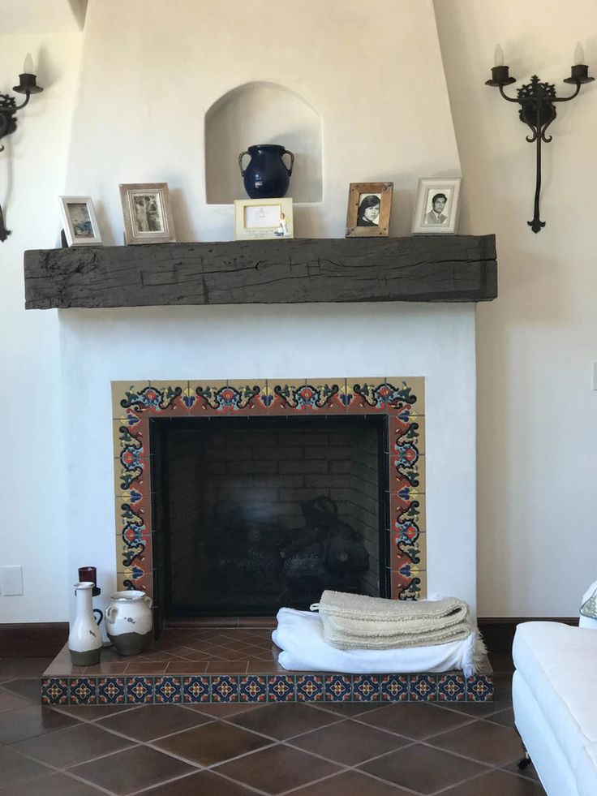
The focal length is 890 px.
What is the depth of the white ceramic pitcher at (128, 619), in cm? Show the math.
Edges: (128, 590), (128, 655)
Actual span: about 22.4 cm
Span in the image = 655 - 590 = 65 px
Distance = focal length * actual span / span in the image = 890 * 22.4 / 65 = 306.7 cm
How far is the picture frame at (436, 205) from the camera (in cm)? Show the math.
Edges: (436, 178), (436, 234)
Actual span: about 19.0 cm
Span in the image = 234 - 178 = 56 px
Distance = focal length * actual span / span in the image = 890 * 19.0 / 56 = 302.0 cm
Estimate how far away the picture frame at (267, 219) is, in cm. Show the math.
Edges: (234, 219), (293, 219)
Actual span: about 20.2 cm
Span in the image = 293 - 234 = 59 px
Distance = focal length * actual span / span in the image = 890 * 20.2 / 59 = 304.7 cm
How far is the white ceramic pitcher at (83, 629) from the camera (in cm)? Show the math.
Edges: (85, 581), (84, 666)
Actual span: about 28.3 cm
Span in the image = sqrt((85 - 84)^2 + (666 - 581)^2) = 85 px
Distance = focal length * actual span / span in the image = 890 * 28.3 / 85 = 296.3 cm
